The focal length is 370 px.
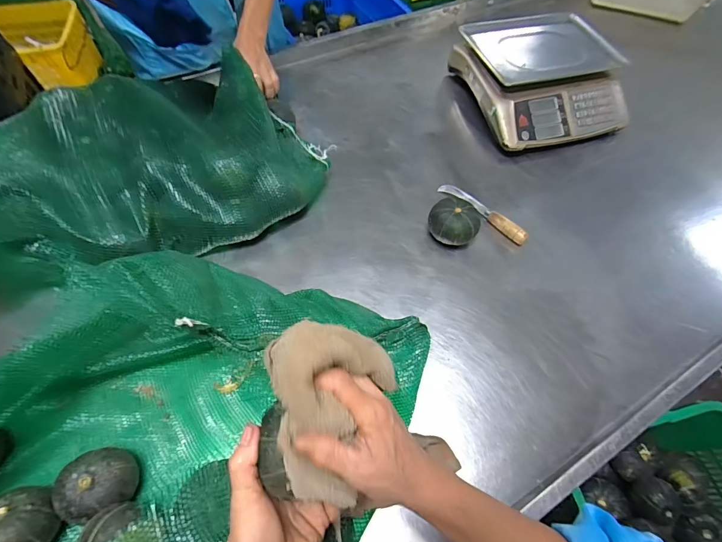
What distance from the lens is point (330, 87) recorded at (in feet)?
3.072

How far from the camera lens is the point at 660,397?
1.680 ft

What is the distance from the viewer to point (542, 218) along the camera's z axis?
707mm

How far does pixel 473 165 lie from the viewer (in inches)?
31.87

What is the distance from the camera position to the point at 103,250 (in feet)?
1.879

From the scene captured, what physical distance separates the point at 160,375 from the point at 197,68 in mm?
707

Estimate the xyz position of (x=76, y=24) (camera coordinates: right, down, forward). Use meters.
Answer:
(-1.354, -1.182, 1.891)

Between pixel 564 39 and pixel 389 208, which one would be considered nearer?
pixel 389 208

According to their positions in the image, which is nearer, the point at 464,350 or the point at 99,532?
the point at 99,532

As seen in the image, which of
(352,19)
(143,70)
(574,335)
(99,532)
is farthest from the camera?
(352,19)

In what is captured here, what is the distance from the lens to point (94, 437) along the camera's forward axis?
20.42 inches

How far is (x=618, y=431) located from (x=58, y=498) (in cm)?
72.3

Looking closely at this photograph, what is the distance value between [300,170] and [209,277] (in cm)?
27.4

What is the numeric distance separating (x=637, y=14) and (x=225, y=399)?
1.541 m

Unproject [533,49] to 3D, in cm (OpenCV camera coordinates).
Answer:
(42.6, -54.1, 89.5)

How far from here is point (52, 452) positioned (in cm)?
50.5

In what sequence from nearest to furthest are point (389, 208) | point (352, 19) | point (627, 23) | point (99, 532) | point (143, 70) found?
point (99, 532) < point (389, 208) < point (143, 70) < point (627, 23) < point (352, 19)

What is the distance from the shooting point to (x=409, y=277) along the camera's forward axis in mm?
657

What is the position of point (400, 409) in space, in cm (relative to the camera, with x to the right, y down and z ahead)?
(5.7, 19.6, 50.8)

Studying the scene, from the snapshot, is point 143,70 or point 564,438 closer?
point 564,438

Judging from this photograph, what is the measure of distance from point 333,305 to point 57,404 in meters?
0.424

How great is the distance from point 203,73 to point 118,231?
505mm

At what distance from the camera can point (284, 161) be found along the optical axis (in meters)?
0.693
